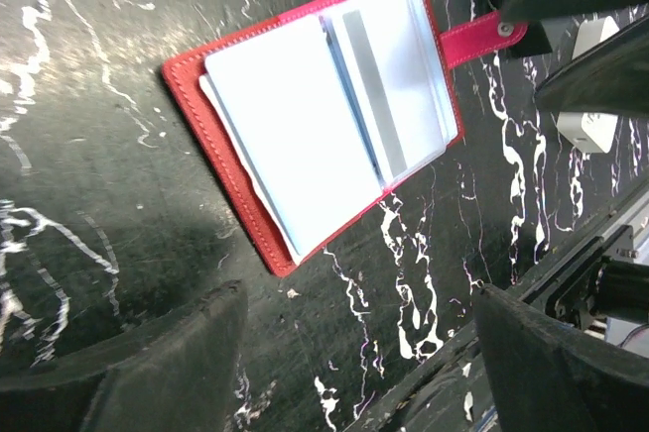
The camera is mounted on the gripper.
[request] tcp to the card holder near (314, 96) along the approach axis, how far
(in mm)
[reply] 97
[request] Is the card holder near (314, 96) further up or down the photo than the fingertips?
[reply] up
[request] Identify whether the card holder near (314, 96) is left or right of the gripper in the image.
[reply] left
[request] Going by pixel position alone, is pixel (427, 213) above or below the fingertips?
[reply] above
